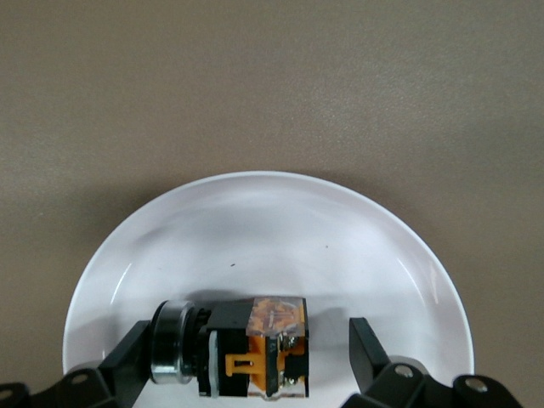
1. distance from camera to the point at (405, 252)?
The point at (405, 252) lies at roughly 147 millimetres from the camera.
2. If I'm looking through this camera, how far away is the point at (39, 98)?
The distance from the camera to the point at (39, 98) comes out to 155 millimetres.
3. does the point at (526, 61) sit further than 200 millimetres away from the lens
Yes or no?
no
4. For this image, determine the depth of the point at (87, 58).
From the viewpoint of this photo, the point at (87, 58) is 151 millimetres away.
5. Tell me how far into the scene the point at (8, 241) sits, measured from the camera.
From the viewpoint of this photo, the point at (8, 241) is 165 millimetres away.
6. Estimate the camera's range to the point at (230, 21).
The camera sees the point at (230, 21) at a depth of 146 millimetres.
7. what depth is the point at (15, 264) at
The point at (15, 264) is at a depth of 167 millimetres.
